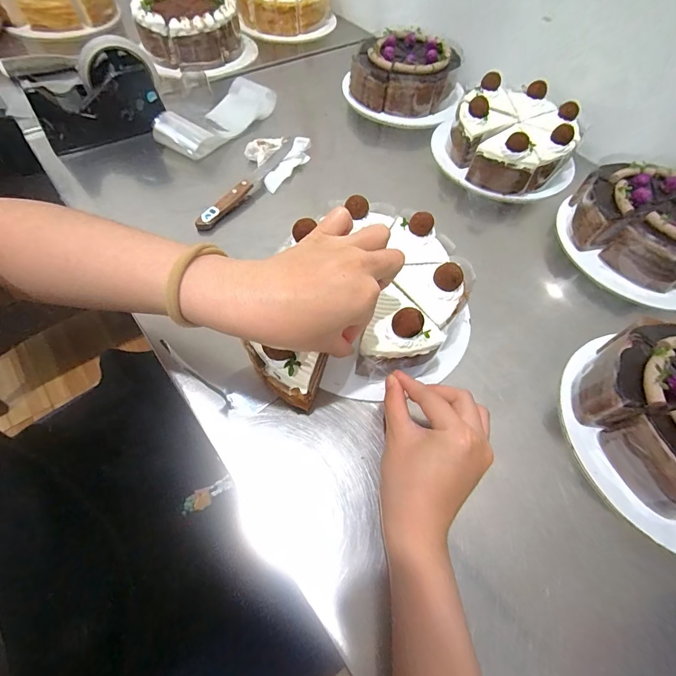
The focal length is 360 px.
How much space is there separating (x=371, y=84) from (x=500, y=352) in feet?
1.529

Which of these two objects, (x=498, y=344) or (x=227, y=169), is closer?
(x=498, y=344)

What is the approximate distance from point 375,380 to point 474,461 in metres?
0.120

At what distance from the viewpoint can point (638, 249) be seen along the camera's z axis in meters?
0.403

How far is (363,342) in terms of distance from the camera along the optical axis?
0.304 m

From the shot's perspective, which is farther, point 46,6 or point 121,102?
point 46,6

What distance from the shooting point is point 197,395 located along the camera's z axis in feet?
1.077

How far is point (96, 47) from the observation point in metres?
0.441

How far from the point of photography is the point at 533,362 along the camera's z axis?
36.6 centimetres

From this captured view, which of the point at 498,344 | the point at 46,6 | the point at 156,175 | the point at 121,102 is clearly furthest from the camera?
the point at 46,6

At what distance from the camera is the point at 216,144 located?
0.499 metres

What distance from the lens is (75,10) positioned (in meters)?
0.634

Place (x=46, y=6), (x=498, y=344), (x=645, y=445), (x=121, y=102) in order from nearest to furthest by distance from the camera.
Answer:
(x=645, y=445)
(x=498, y=344)
(x=121, y=102)
(x=46, y=6)

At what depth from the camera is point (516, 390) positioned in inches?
13.73

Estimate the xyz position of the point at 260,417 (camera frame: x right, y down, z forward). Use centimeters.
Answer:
(-7.0, 7.2, 32.3)

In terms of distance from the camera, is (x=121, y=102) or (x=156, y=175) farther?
(x=156, y=175)

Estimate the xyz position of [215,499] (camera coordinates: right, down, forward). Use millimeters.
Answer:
(-167, 220, 486)

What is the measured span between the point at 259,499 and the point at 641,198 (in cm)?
51.8

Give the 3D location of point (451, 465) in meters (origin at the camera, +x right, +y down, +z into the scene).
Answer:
(0.076, 0.085, 0.238)

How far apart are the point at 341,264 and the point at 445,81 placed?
493mm

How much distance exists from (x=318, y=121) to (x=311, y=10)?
31.6 cm

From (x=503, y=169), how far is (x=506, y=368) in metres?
0.278

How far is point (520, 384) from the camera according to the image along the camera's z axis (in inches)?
13.91
